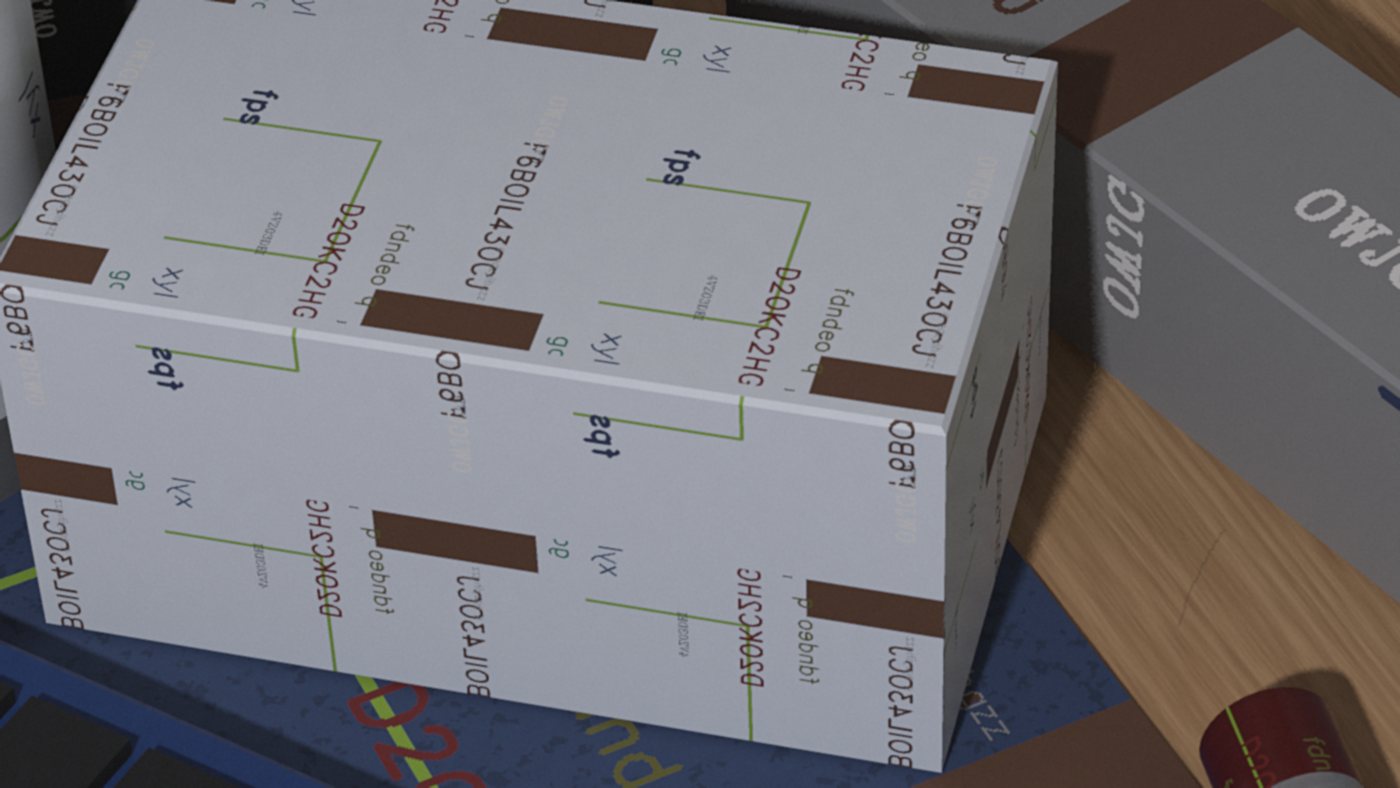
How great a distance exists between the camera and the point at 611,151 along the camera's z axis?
0.595m

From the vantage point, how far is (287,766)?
58.8 cm

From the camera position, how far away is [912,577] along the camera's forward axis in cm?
57.4

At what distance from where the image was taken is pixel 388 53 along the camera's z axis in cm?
61.1

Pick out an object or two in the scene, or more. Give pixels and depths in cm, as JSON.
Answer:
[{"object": "box", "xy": [542, 355], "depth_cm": 56.6}]

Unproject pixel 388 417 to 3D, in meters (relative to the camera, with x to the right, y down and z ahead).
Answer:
(-0.040, 0.003, 0.577)

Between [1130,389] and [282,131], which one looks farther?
[1130,389]

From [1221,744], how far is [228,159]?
0.500 ft

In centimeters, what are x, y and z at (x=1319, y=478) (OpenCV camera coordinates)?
(8.6, 1.2, 62.3)

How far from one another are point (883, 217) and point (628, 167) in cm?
3.5

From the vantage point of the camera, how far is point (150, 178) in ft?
1.947

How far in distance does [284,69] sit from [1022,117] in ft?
0.330

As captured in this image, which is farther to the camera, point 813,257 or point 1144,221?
point 1144,221

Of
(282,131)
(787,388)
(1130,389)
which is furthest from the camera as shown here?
(1130,389)

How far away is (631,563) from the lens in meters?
0.585

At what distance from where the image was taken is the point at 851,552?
57.4cm

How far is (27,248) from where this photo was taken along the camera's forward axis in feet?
1.916
